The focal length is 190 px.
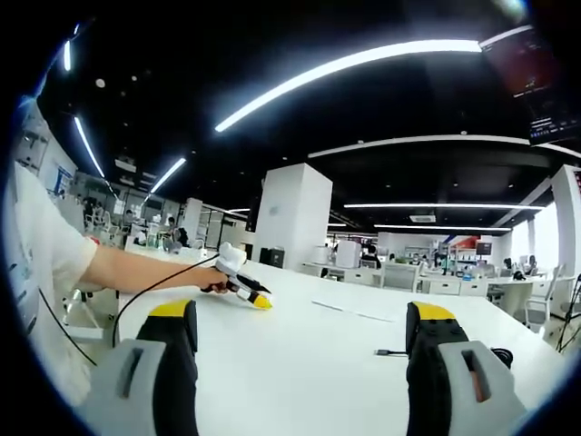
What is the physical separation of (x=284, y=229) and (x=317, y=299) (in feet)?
9.247

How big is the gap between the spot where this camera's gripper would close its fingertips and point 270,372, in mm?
170

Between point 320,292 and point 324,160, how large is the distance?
3.250 meters

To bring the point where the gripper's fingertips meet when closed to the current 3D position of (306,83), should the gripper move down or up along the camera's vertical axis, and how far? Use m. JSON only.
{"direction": "up", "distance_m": 1.502}

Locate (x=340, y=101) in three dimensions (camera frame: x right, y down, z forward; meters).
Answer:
(0.513, -1.580, 2.135)

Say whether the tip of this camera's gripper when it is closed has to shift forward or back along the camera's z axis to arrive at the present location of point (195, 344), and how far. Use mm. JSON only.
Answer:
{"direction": "back", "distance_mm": 49}

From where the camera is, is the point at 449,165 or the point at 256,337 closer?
the point at 256,337

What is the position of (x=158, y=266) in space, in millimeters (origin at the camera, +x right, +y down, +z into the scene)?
(-320, 101, 331)

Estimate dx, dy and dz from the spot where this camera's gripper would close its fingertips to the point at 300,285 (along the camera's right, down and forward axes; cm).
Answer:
(-1.6, 26.1, 77.9)

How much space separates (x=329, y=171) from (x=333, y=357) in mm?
4002

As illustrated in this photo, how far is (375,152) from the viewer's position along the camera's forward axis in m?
3.069

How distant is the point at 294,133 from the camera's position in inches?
115.52

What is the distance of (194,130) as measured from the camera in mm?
2911

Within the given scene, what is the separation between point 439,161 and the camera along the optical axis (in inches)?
106.68

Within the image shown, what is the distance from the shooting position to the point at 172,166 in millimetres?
4294

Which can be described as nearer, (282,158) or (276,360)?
(276,360)

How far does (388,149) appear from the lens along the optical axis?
288.7 centimetres

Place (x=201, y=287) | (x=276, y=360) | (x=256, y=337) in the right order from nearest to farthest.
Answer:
(x=276, y=360) → (x=256, y=337) → (x=201, y=287)

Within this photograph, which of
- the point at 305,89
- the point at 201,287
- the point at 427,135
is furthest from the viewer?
the point at 427,135

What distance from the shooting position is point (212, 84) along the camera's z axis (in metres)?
1.917

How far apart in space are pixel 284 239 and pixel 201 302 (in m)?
2.996

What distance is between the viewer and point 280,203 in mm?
3689

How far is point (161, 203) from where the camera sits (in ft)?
17.760

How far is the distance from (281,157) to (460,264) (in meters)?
5.634

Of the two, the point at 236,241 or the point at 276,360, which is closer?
the point at 276,360

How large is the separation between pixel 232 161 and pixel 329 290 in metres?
3.921

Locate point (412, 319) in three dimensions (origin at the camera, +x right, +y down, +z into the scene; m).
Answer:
(0.064, 0.057, 0.087)
